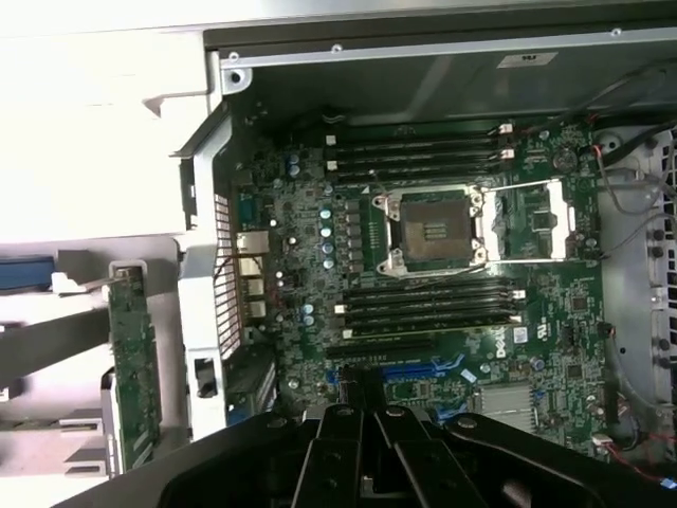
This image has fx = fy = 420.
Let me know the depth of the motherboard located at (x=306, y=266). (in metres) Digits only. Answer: 0.352
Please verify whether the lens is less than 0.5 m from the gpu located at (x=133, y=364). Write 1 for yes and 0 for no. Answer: 1
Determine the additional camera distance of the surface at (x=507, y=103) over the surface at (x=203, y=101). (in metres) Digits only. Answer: 0.117
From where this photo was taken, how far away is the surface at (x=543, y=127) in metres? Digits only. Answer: 0.350
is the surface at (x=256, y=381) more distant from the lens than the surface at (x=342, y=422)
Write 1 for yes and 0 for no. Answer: 1
